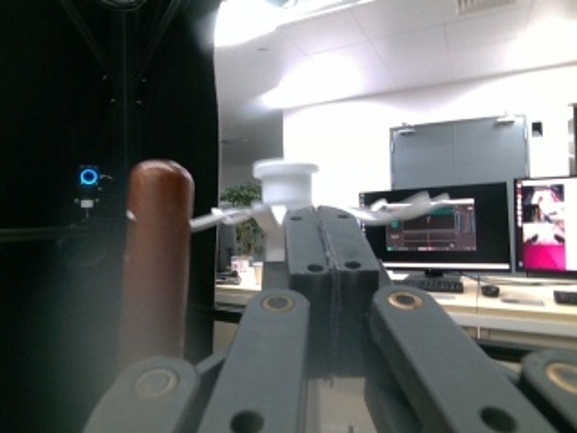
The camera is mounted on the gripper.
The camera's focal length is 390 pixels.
Find the depth of the spot at pixel (417, 49). Measure in feet. Number only.
11
depth of the spot at pixel (395, 127)
Measure in feet. Number only.
14
Is the spot at pixel (395, 112) located more distant from the camera compared to the spot at pixel (552, 87)?
yes
How far is the spot at pixel (42, 101) from where the picture was taken? Measure in feet. Number only.
4
The spot at pixel (240, 58) is how far from the camera? Measure in feet. Number only.
12
